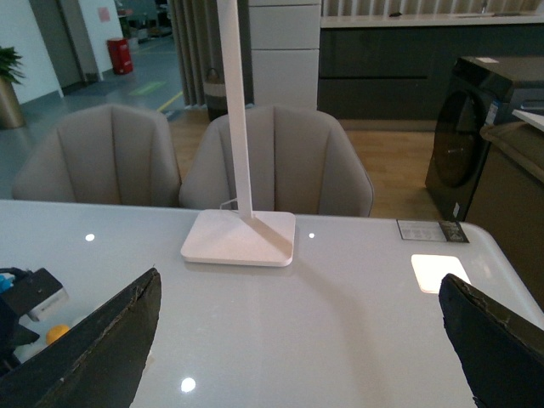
Checking: how far is the surface at (348, 310) from my camera right now? Reply in plain English.
Answer:
566 millimeters from the camera.
Could you estimate how far the surface at (280, 251) is from the camera? Reply in plain English.
Answer:
It's roughly 667 millimeters from the lens.
I'm trying to tell which is farther from the camera, the surface at (48, 144) or the surface at (223, 51). Reply in plain English.
Answer:
the surface at (48, 144)
Compute the depth of the surface at (348, 352) in camera coordinates. Reply in plain English.
Answer:
Looks like 502 millimeters.
Depth estimate for the surface at (503, 273), please. Reply in plain English.
Answer:
Around 630 millimeters.
How far back from the lens is the surface at (180, 177)? Reply in plain English.
Answer:
The depth is 976 millimeters.
Work out how far the surface at (223, 51) is from the surface at (48, 144). Reply in plain English.
Answer:
Straight line: 699 millimeters.
